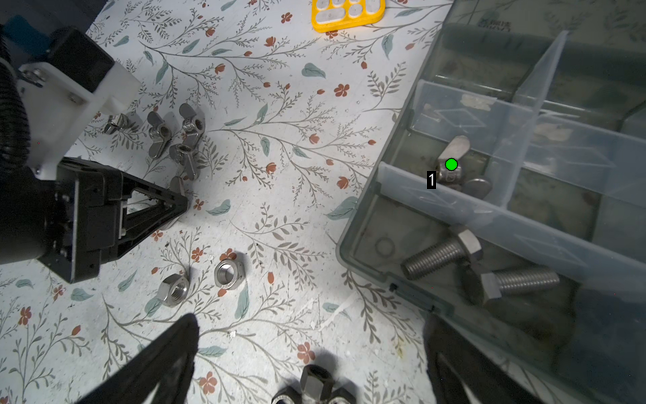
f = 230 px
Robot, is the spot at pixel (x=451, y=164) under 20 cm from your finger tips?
Yes.
